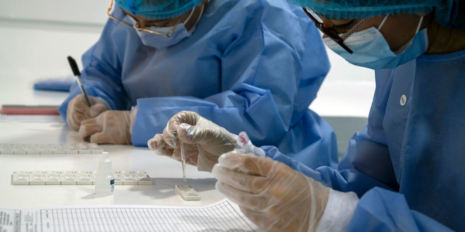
Planning a pinch grasp: is the black pen narrower than the 0.95 inches finger gap?
Yes.
Which one is closer up, the black pen or the eyeglasses at pixel (331, 30)?
Going with the eyeglasses.
